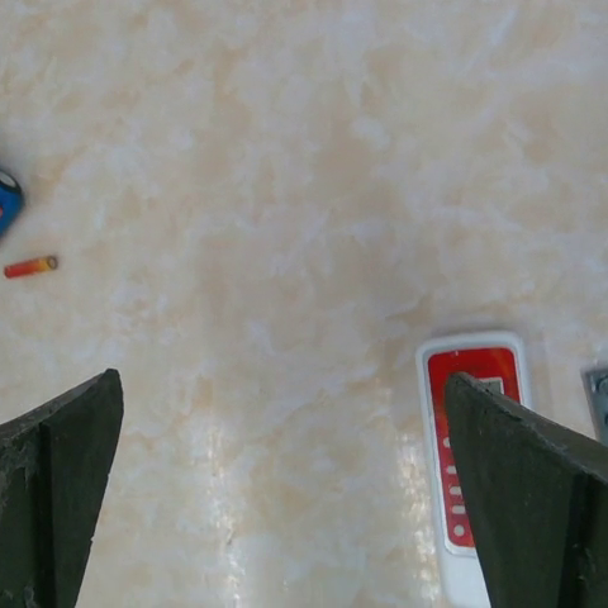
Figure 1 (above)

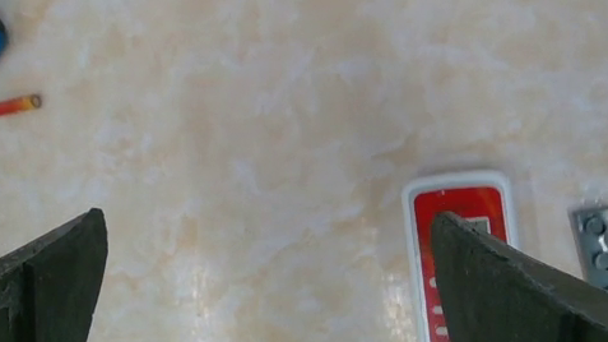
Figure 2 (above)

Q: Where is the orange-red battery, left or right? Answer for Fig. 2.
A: Left
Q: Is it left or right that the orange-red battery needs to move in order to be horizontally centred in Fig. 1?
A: Right
